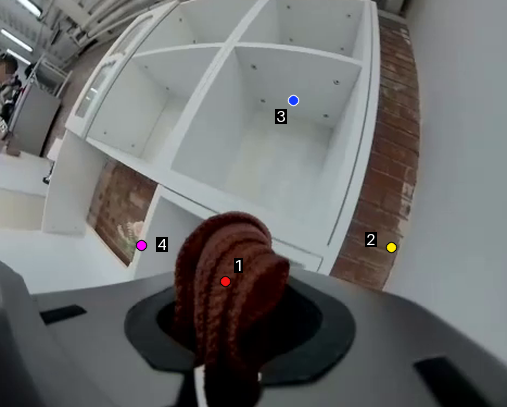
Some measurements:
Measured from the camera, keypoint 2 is 17.5 inches away.
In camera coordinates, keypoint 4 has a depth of 10.5 inches.
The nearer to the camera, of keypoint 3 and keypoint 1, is keypoint 1.
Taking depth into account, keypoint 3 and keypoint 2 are 21.3 inches apart.
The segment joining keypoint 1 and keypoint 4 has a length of 11.4 inches.
